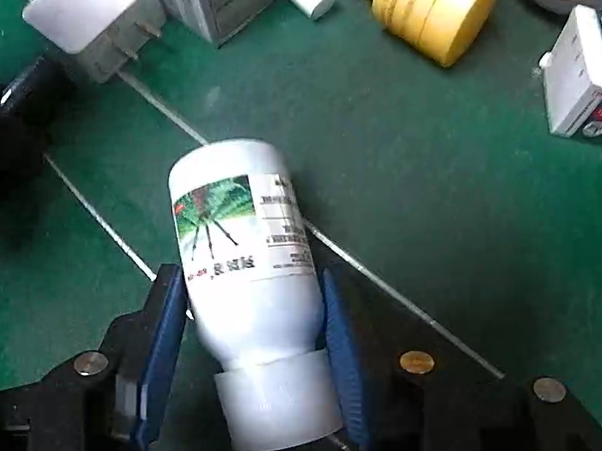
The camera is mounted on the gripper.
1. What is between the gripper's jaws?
A white bottle with a label
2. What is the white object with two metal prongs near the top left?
It looks like a white plug-in power adapter.
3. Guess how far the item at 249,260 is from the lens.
4.0 in
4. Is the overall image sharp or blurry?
Blurry
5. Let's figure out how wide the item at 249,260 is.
1.3 in
